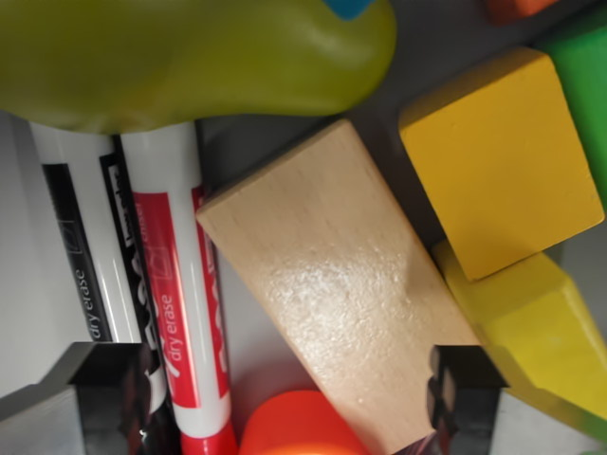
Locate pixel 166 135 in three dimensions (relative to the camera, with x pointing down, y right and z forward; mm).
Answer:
(-23, -36, 120)

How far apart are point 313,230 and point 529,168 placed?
52 mm

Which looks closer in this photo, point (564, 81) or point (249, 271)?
point (564, 81)

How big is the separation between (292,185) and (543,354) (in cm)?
6.8

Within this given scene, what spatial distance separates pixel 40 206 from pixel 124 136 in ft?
0.125

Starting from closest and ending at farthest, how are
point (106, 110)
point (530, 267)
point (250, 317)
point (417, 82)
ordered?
point (106, 110) → point (530, 267) → point (417, 82) → point (250, 317)

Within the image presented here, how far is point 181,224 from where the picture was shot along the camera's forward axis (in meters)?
0.127

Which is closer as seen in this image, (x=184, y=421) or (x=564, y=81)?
(x=564, y=81)

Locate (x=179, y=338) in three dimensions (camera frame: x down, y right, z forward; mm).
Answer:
(31, -37, 135)

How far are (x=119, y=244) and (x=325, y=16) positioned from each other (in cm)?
8.0

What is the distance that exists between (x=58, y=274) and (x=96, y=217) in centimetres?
3.2

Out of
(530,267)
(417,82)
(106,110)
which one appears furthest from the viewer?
(417,82)

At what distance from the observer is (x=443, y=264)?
5.12 inches

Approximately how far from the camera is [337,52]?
0.096 metres

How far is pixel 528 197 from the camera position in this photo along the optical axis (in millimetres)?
106

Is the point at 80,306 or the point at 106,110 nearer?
the point at 106,110

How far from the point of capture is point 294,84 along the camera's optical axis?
99 millimetres

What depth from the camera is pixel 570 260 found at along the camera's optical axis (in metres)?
0.144

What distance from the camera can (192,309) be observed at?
0.440 feet

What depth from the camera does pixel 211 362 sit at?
0.140 m

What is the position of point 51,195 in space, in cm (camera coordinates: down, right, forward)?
(-0.9, -6.6, 12.4)

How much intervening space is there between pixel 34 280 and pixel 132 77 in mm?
91

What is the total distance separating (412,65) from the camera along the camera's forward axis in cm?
12.7
